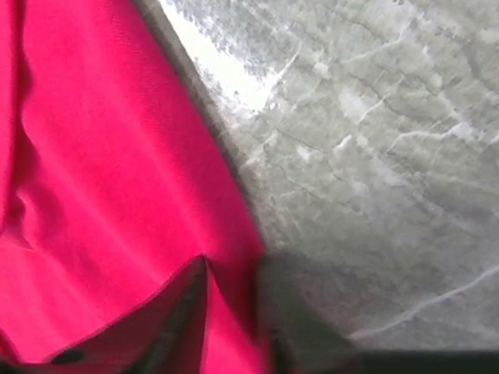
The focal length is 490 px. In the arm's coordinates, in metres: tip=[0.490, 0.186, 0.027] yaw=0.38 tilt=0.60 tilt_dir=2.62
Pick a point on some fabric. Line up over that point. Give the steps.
Fabric: at (36, 172)
Spot straight below the gripper: (231, 267)
Error right in the image: about -0.073 m
Error up in the image: about 0.020 m
Image right, in the arm's axes = (cos(yaw), sin(yaw)) = (cos(0.38), sin(0.38)) = (0.929, 0.371)
Image up, in the arm's axes = (-sin(yaw), cos(yaw)) = (-0.371, 0.929)
Move = error right * image right + error up * image up = -0.073 * (0.929, 0.371) + 0.020 * (-0.371, 0.929) = (-0.075, -0.009) m
New position = tip + move = (0.490, 0.186) + (-0.075, -0.009) = (0.415, 0.177) m
Distance to move = sqrt((-0.075)^2 + (-0.009)^2) = 0.076 m
Already lined up (within 0.02 m)? 0.076 >= 0.02, so no
